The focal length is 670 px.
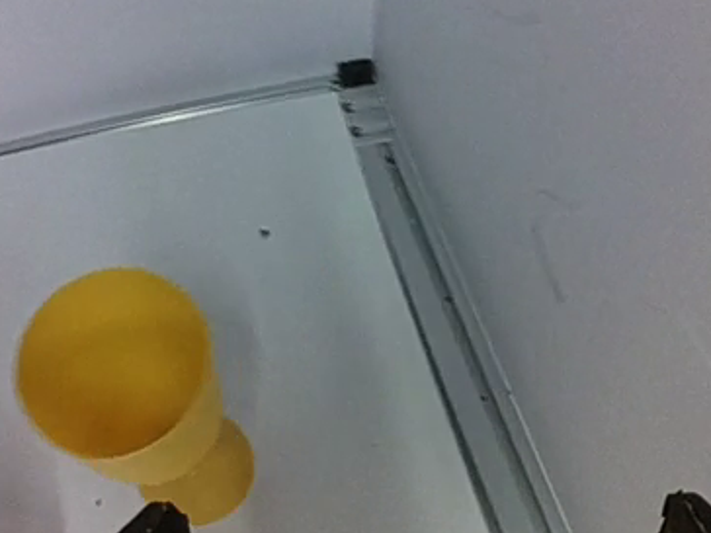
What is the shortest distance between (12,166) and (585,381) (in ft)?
1.530

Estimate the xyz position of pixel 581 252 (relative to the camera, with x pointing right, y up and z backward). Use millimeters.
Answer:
(102, 5, -292)

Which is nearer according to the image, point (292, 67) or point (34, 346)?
point (34, 346)

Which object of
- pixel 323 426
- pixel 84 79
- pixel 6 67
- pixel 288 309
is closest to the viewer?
pixel 323 426

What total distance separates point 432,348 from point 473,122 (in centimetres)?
15.3

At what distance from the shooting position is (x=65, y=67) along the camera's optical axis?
1.657 ft

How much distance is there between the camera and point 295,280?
462 mm

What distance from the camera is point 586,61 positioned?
0.245 metres

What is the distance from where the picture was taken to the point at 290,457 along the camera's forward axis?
15.66 inches

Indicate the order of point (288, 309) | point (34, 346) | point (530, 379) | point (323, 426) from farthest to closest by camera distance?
1. point (288, 309)
2. point (323, 426)
3. point (530, 379)
4. point (34, 346)

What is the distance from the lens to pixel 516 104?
31.4cm

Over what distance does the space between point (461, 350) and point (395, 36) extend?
0.227 metres

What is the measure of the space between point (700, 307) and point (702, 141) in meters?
0.061

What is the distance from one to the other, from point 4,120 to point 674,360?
54.3 cm

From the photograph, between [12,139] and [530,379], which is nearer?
[530,379]

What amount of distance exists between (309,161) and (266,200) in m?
0.049

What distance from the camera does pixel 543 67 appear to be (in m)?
0.279

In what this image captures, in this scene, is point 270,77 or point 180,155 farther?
point 270,77

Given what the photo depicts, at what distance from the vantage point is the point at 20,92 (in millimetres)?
509

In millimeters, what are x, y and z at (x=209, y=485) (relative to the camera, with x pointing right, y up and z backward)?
(-88, -131, -384)

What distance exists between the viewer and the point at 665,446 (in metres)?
0.259

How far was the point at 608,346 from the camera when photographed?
28.8 cm

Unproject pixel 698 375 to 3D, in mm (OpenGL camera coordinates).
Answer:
(127, -43, -227)
